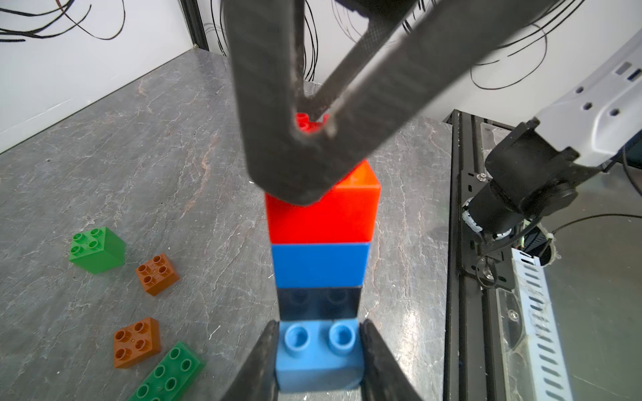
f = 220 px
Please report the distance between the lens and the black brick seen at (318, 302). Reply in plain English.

Depth: 8.3 centimeters.

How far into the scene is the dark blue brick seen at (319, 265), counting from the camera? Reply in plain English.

About 7.4 centimeters from the camera.

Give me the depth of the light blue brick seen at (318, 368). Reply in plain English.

The camera is 7.7 centimeters from the light blue brick seen at (318, 368).

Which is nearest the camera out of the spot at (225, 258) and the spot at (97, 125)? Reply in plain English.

The spot at (225, 258) sits closer.

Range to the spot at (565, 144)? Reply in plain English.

22.4 centimeters or so.

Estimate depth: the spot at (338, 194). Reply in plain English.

Maybe 6.2 centimeters.

